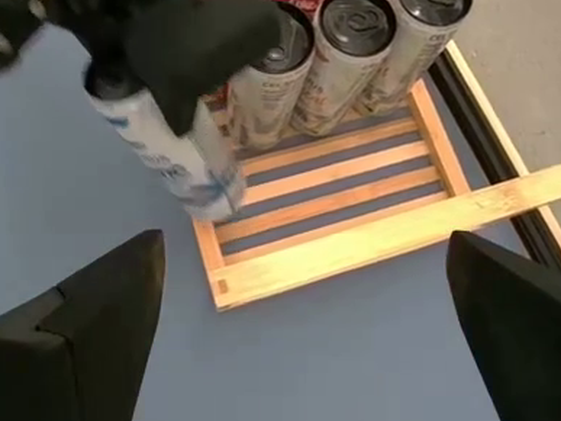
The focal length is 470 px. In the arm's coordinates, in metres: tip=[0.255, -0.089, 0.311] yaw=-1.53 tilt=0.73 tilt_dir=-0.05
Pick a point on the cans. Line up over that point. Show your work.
Cans: at (355, 32)
Spot straight below the gripper: (249, 325)
Error right in the image ≈ 0.061 m
Error up in the image ≈ 0.178 m
Image right, in the arm's axes = (cos(yaw), sin(yaw)) = (cos(-1.53), sin(-1.53)) = (0.041, -0.999)
Image up, in the arm's axes = (-sin(yaw), cos(yaw)) = (0.999, 0.041)
Move = error right * image right + error up * image up = 0.061 * (0.041, -0.999) + 0.178 * (0.999, 0.041) = (0.180, -0.054) m
New position = tip + move = (0.255, -0.089) + (0.180, -0.054) = (0.435, -0.143) m
Length of the move = sqrt(0.180^2 + (-0.054)^2) = 0.188 m
Lined up before moving (within 0.02 m)? 0.188 >= 0.02, so no
